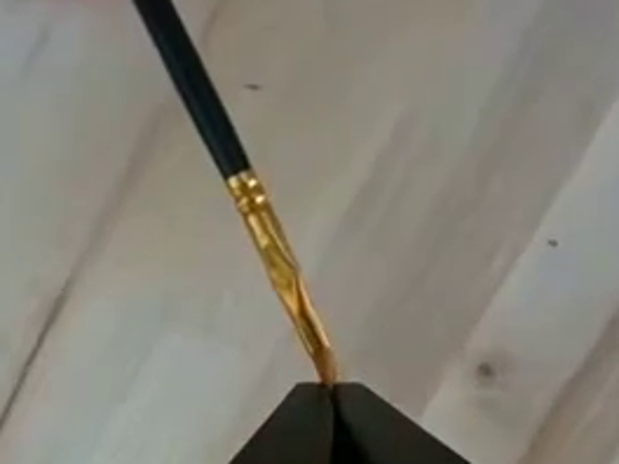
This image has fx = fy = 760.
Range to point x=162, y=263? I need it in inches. Roughly 6.8in.
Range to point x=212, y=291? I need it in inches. Roughly 6.9in.
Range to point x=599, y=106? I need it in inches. Roughly 7.1in.
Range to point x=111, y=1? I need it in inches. Roughly 6.1in.
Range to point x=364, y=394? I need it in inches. Roughly 4.0in.
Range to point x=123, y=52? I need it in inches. Roughly 6.2in.
